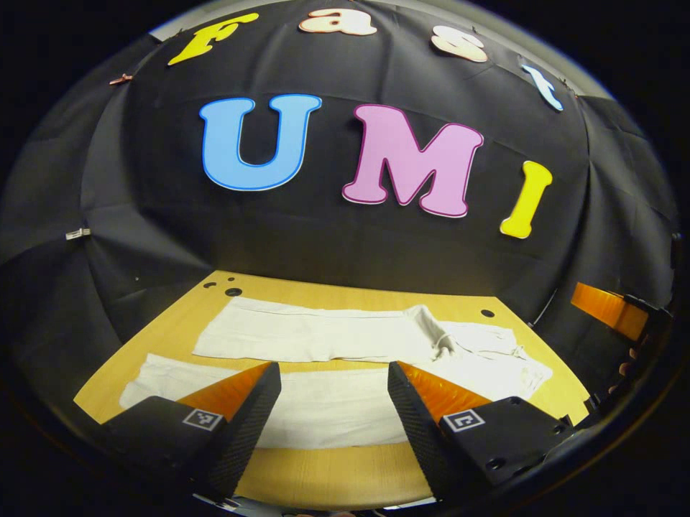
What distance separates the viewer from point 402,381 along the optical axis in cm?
11.6

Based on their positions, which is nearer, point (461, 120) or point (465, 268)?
point (461, 120)

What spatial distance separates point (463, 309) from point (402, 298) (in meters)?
0.220

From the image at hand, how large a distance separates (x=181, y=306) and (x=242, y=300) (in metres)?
0.182

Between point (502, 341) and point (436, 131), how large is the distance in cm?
65.7

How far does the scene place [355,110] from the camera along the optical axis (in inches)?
17.35

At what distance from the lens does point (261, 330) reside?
477 millimetres

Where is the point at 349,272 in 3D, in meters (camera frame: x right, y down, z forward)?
(0.015, 0.049, 0.714)

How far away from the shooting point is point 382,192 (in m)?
0.549

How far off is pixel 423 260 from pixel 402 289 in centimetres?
13.7

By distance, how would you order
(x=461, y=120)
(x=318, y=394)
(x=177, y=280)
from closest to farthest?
(x=318, y=394), (x=461, y=120), (x=177, y=280)

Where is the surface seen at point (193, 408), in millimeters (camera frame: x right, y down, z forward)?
(-67, 76, 64)

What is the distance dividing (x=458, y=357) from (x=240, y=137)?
79.6 cm

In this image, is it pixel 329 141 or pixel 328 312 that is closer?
pixel 329 141

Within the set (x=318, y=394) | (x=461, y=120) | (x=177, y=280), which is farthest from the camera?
(x=177, y=280)

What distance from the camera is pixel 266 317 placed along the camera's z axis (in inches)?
20.78

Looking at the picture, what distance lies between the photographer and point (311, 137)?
0.478 m

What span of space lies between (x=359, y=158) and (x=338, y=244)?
10.81 inches

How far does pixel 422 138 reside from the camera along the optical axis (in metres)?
0.472

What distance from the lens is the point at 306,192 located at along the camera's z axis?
55.5 cm

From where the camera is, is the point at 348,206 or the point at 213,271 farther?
the point at 213,271

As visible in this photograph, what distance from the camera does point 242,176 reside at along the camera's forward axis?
0.515 m

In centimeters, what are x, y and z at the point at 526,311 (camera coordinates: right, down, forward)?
(81.7, 26.5, 76.8)
